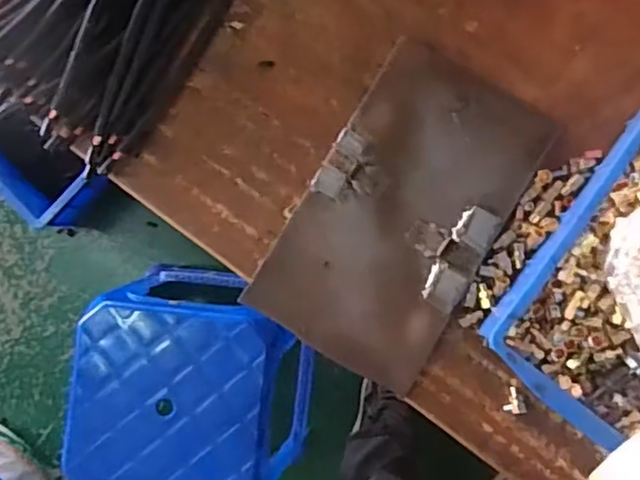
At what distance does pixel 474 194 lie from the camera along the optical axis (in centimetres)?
61.7

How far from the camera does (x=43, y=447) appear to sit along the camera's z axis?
55.51 inches

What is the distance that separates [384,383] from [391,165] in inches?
8.17

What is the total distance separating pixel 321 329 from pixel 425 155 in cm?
19.1

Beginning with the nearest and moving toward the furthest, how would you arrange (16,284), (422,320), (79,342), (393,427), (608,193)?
(608,193), (422,320), (79,342), (393,427), (16,284)

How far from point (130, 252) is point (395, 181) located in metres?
0.957

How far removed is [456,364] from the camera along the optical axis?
0.633m

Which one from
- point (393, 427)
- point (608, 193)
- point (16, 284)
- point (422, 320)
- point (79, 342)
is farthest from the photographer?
point (16, 284)

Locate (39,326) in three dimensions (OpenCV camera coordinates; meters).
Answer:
(-0.627, 0.194, 1.445)

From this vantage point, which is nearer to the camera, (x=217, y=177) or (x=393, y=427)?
(x=217, y=177)

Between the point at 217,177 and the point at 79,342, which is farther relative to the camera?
the point at 79,342

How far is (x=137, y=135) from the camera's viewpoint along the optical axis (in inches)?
25.39

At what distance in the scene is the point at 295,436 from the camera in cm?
124.4

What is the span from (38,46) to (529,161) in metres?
0.478

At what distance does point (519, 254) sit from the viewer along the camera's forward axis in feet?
2.038

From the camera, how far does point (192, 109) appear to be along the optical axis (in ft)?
2.145

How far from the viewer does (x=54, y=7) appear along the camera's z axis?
0.600 m

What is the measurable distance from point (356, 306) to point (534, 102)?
266 mm

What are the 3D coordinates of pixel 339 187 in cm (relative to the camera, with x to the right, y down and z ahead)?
(1.9, -5.0, 61.8)

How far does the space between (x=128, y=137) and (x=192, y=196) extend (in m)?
0.086

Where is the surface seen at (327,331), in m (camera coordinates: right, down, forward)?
(0.007, 0.087, 0.620)

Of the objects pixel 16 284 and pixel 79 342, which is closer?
pixel 79 342

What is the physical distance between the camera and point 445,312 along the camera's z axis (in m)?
0.614
